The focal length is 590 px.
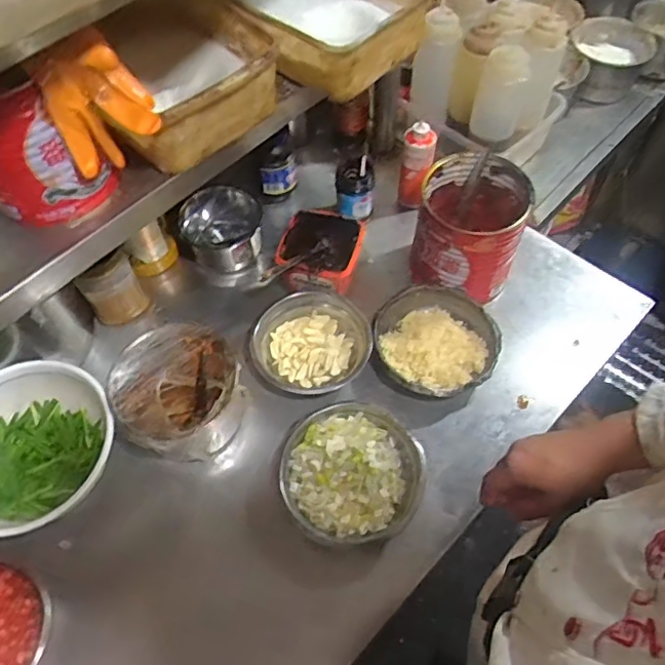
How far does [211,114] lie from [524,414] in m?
0.567

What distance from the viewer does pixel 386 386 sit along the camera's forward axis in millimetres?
828

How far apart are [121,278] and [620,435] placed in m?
0.671

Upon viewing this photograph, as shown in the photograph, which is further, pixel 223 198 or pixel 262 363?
pixel 223 198

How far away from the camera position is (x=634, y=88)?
1.116 meters

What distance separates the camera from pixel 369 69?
0.746 metres

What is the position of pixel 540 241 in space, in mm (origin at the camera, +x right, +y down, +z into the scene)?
(324, -142, 916)

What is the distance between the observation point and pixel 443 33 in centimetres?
90.6

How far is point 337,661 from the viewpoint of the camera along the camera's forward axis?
72.1 cm

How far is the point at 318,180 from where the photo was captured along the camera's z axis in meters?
1.120

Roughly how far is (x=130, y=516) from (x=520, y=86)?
0.856 meters

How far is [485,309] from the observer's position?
89.7 cm

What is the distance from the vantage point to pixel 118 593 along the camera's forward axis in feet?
2.394

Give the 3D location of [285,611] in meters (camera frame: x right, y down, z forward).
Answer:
(-0.059, 0.349, 0.736)

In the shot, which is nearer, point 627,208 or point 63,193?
point 63,193

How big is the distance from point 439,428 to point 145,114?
528 millimetres

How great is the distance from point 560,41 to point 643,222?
707 mm

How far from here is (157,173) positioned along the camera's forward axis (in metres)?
0.726

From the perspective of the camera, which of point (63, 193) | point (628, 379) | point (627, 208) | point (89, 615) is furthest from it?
point (628, 379)

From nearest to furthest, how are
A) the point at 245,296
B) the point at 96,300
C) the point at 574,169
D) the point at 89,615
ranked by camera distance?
the point at 89,615 < the point at 96,300 < the point at 245,296 < the point at 574,169

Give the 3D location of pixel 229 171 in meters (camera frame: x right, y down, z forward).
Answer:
(-0.169, -0.263, 0.963)

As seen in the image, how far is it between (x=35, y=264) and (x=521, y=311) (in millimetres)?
683

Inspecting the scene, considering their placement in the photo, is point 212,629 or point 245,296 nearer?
point 212,629
